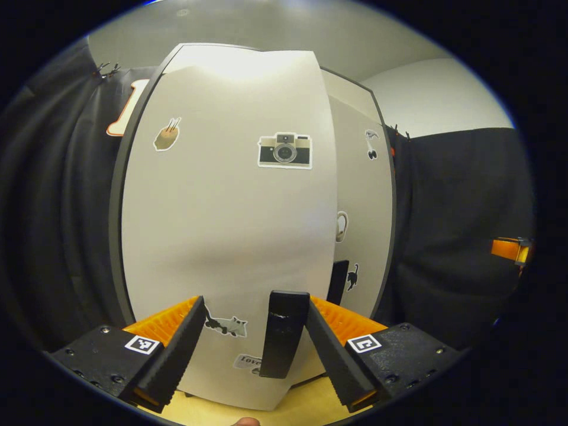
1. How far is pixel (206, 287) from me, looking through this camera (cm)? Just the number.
15.2
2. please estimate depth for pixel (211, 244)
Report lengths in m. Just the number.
0.156
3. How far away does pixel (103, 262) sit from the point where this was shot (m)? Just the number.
0.374
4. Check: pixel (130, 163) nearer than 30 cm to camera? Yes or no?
yes
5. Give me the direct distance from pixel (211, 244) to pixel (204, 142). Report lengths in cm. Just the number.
11.2
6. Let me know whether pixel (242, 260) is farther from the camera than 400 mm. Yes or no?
no
